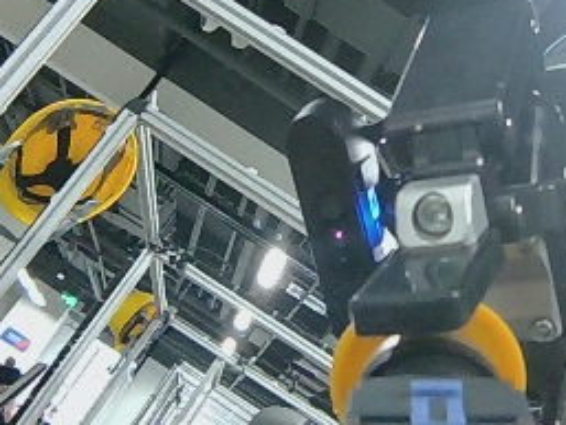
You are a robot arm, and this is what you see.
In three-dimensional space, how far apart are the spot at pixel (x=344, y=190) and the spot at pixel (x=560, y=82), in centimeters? 8.0 cm.
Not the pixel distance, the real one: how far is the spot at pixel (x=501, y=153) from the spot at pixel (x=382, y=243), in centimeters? 11.1 cm.
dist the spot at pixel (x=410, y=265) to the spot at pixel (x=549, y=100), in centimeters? 11.2 cm.
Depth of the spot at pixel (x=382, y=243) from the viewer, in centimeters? 33.6 cm.
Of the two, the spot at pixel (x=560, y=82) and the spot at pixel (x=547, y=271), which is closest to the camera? The spot at pixel (x=547, y=271).
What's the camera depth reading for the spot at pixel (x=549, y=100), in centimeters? 29.0 cm.
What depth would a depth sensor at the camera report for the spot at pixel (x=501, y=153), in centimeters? 22.9 cm.
